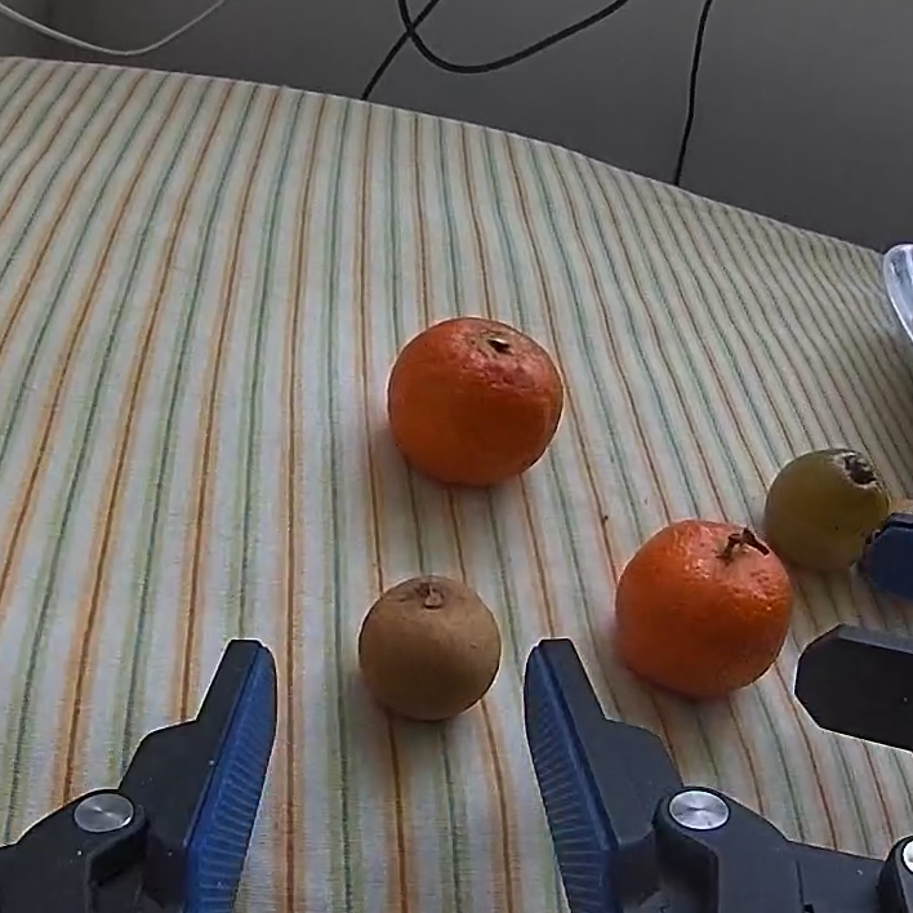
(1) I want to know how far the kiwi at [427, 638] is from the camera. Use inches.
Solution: roughly 5.1 in
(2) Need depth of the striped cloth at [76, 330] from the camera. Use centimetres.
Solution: roughly 18.3 cm
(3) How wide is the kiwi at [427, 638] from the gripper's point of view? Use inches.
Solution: roughly 1.0 in
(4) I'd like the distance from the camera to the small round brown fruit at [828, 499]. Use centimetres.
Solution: roughly 17.6 cm
